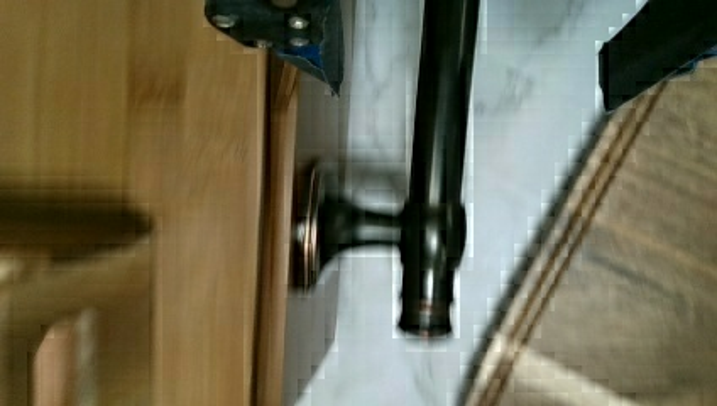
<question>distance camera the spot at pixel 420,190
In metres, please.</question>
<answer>0.207 metres</answer>
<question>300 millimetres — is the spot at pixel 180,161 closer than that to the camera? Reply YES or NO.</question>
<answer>YES</answer>
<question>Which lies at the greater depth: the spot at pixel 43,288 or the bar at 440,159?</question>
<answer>The bar at 440,159</answer>
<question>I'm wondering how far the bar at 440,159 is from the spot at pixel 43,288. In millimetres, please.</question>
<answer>138 millimetres</answer>
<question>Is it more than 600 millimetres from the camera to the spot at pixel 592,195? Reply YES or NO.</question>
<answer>NO</answer>
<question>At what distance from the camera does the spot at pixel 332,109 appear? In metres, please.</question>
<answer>0.240 metres</answer>
